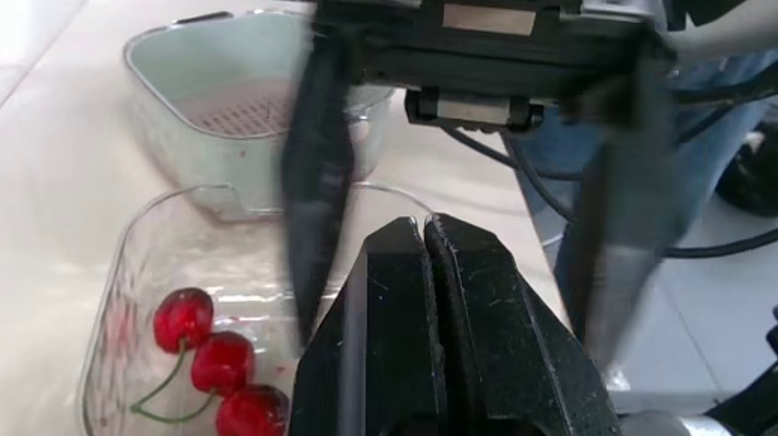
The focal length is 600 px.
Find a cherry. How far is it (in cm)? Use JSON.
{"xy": [223, 364], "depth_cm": 26.8}
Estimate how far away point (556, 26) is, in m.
0.12
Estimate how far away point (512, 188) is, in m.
0.43
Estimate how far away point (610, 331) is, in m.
0.11
